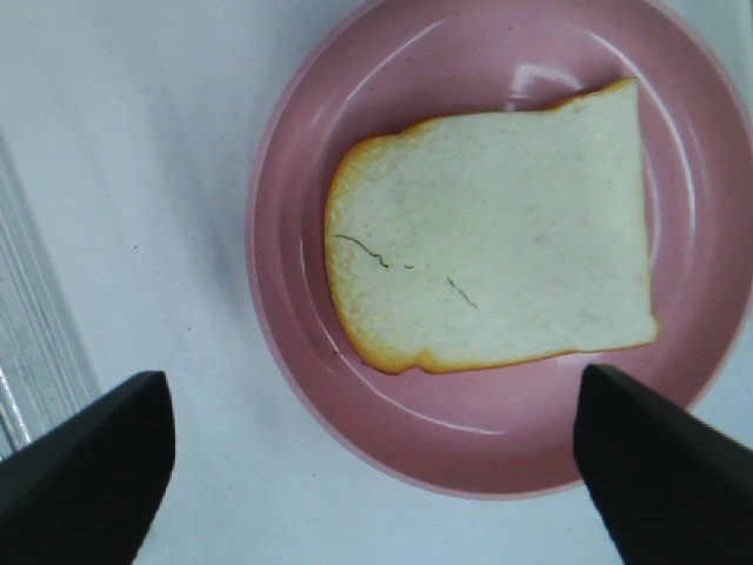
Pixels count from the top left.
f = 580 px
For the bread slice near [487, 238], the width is 0.131 m.
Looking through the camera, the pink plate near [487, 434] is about 0.258 m away.
